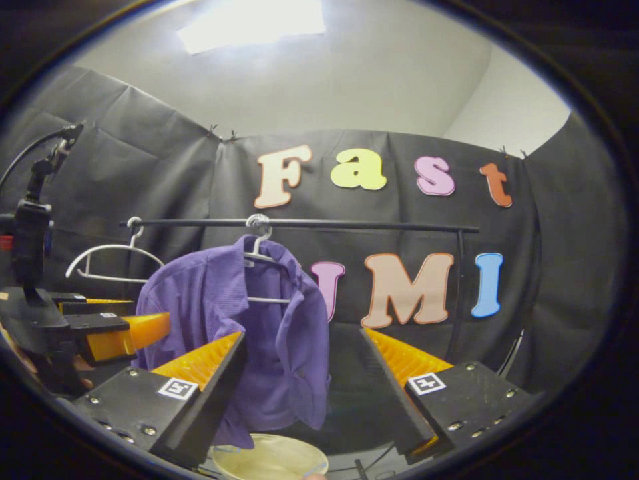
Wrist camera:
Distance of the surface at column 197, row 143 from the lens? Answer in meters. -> 0.825 meters.
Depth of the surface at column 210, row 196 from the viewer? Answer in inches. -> It's roughly 34.3 inches from the lens.
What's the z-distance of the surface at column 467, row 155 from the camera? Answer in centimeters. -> Roughly 85.9 centimeters.
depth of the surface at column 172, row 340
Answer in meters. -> The camera is 0.251 meters from the surface at column 172, row 340.
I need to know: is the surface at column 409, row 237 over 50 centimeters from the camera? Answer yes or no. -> Yes.
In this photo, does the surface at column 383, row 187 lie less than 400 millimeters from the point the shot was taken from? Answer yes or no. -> No.
